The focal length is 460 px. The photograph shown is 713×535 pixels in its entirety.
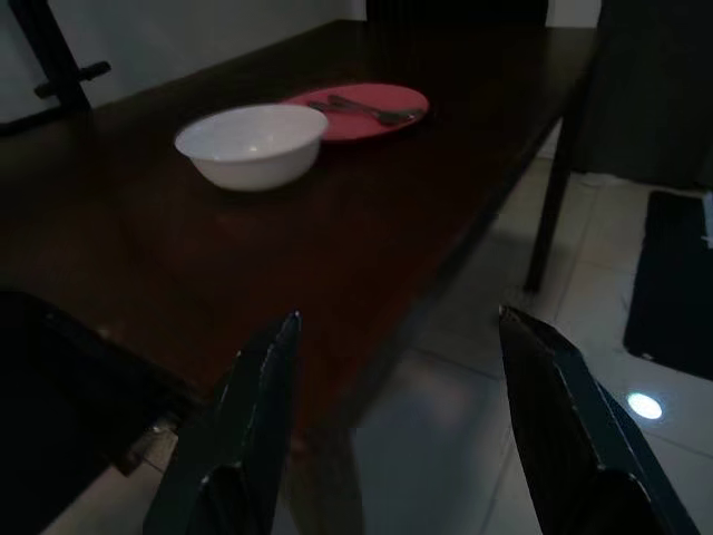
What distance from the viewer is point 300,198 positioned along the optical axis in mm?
447

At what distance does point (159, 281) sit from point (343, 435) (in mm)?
197

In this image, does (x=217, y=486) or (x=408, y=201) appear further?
(x=408, y=201)

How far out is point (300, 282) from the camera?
1.134 ft

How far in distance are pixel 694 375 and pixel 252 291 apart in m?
1.110

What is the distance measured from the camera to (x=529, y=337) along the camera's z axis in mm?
95

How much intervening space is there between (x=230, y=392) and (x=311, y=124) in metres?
0.460

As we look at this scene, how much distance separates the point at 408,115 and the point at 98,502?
0.955m

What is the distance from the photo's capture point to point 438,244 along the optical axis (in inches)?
14.31

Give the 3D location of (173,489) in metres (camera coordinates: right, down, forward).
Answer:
(-0.026, 0.030, 0.063)

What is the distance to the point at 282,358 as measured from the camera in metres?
0.092

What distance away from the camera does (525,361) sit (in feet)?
0.312

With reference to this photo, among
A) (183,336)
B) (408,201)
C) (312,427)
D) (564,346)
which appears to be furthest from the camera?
(408,201)

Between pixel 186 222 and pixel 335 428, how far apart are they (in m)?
0.266

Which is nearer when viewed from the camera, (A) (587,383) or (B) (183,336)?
(A) (587,383)

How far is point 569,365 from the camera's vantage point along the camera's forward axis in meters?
0.082

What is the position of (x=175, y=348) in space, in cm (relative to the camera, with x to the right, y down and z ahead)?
(-12.4, 5.3, 30.8)

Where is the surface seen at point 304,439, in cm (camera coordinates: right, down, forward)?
(-3.0, 9.1, 24.7)

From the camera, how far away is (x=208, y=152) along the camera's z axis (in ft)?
1.592

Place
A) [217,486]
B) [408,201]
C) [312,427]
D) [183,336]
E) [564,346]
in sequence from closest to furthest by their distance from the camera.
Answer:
[217,486] < [564,346] < [312,427] < [183,336] < [408,201]

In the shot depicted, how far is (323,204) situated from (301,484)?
0.801 ft

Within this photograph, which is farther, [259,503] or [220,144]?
[220,144]

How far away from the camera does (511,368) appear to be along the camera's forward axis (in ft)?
0.339
